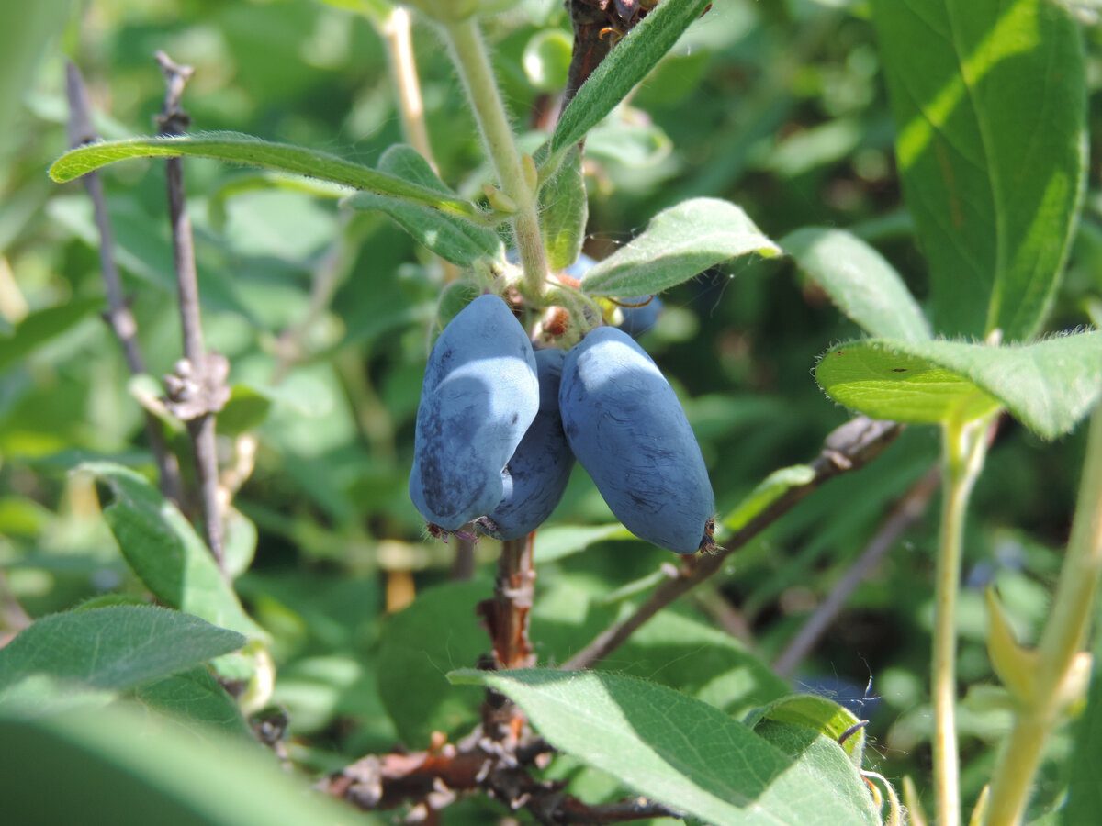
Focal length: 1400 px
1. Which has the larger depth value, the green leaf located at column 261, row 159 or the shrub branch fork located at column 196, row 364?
shrub branch fork
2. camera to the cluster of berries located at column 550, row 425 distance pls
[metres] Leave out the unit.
0.119
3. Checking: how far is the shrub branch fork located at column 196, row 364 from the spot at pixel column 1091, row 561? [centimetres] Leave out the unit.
9.4
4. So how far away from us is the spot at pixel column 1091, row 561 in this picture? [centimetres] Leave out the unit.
10.2
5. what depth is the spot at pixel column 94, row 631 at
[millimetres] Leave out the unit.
115
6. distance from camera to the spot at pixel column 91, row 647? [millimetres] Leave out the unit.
114
